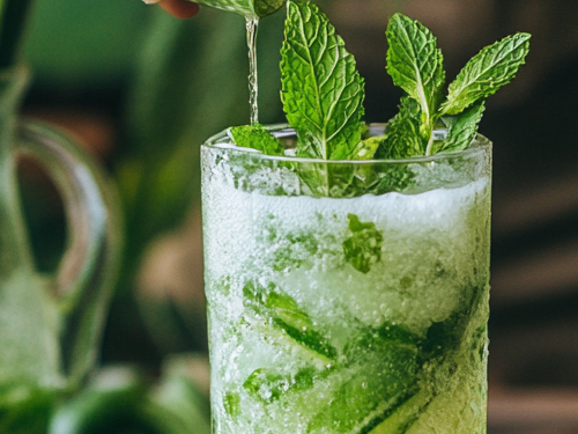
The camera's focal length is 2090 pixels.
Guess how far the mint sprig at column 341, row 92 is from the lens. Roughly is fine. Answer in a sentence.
From the viewpoint of this photo, the mint sprig at column 341, row 92 is 0.61 m away.

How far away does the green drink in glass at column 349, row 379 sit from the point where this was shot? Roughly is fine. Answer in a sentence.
The distance from the camera to the green drink in glass at column 349, row 379 is 0.60 m.

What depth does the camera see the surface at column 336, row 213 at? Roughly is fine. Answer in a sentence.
The surface at column 336, row 213 appears at a camera distance of 0.59 m.

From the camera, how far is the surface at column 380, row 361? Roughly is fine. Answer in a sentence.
The depth of the surface at column 380, row 361 is 0.60 m.

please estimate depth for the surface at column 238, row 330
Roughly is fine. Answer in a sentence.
The camera sees the surface at column 238, row 330 at a depth of 0.61 m.

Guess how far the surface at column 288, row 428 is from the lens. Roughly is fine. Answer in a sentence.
The camera is separated from the surface at column 288, row 428 by 0.61 m.

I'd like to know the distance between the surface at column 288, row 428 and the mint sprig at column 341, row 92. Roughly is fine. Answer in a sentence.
Taking depth into account, the surface at column 288, row 428 and the mint sprig at column 341, row 92 are 0.10 m apart.

